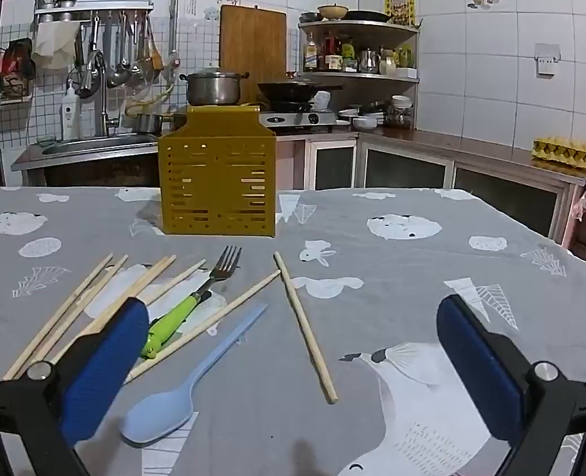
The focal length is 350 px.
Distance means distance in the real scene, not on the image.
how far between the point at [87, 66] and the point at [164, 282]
1.237 m
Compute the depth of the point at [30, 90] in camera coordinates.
1.187 m
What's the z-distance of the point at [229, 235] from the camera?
0.456 m
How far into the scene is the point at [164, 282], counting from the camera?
0.338 m
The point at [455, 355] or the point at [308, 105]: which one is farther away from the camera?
The point at [308, 105]
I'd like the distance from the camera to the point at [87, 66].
1.085 m
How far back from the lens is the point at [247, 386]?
0.222 m
